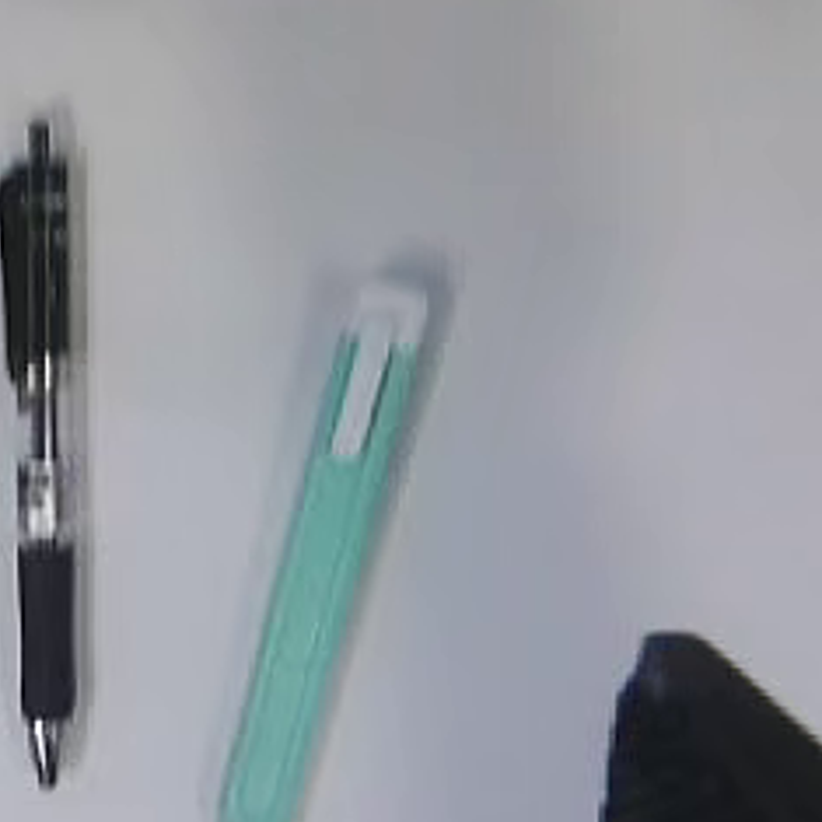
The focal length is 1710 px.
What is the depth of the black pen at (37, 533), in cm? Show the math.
True size ≈ 14.1 cm
Edges: (30, 127), (42, 785)
Size in the image = √((42 - 30)² + (785 - 127)²) = 658 px
Depth = focal length · true size / size in the image = 1710 · 14.1 / 658 = 36.6 cm
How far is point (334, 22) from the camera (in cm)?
34.8
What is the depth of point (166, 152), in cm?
35.9
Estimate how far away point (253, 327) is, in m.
0.357
